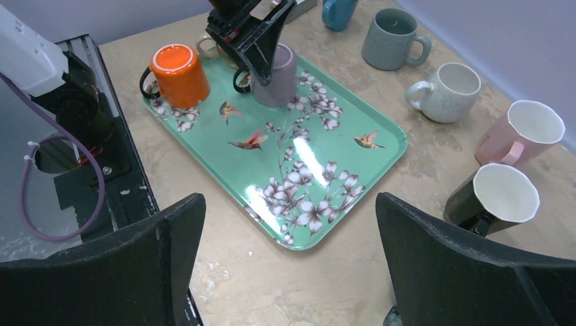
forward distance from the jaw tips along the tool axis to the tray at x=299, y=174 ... 22.3 centimetres
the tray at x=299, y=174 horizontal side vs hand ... Right
